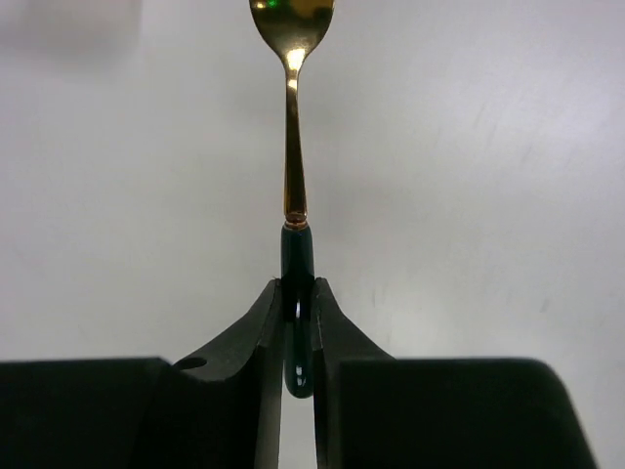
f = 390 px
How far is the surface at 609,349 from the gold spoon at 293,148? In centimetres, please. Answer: 23.4cm.
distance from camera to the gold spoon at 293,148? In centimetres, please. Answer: 13.4cm.
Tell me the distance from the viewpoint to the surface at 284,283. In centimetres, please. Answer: 13.4cm.
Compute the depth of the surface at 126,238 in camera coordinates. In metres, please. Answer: 0.300m.
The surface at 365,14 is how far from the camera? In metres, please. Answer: 0.232m.
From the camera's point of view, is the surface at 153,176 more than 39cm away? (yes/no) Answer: No.
